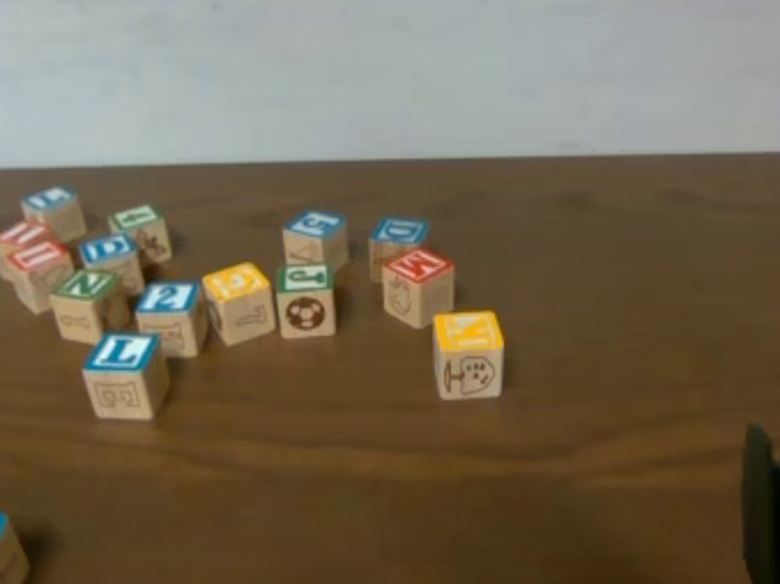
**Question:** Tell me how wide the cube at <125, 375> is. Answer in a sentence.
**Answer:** A grasp on the cube at <125, 375> requires a jaw opening of about 3.7 centimetres.

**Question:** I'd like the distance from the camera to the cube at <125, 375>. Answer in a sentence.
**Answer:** The cube at <125, 375> is at a depth of 34.6 centimetres.

